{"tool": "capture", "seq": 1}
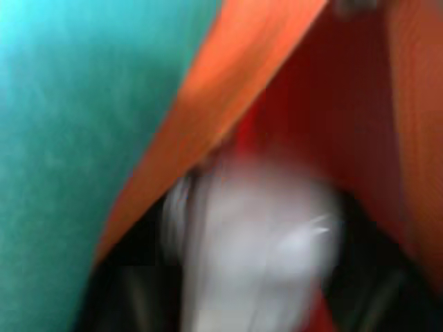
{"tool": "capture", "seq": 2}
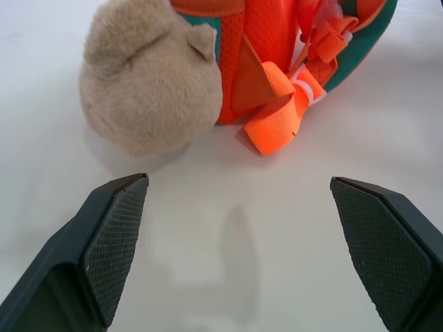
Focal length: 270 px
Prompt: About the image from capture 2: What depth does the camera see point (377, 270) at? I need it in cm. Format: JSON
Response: {"answer_cm": 7.5}

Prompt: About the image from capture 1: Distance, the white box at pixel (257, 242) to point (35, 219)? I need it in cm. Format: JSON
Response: {"answer_cm": 4.6}

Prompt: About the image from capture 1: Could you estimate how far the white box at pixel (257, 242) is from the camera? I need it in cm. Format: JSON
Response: {"answer_cm": 6.6}

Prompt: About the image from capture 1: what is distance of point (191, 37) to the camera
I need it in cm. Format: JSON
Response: {"answer_cm": 5.0}

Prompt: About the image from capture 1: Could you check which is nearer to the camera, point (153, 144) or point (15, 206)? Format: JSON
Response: {"answer": "point (15, 206)"}

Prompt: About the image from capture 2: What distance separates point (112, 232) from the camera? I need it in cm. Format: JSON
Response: {"answer_cm": 7.0}

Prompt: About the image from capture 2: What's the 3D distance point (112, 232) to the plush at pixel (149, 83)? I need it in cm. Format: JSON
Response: {"answer_cm": 8.0}

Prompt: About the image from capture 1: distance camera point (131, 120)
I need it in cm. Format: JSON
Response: {"answer_cm": 5.4}

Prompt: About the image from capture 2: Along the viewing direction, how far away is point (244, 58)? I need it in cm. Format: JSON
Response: {"answer_cm": 16.6}

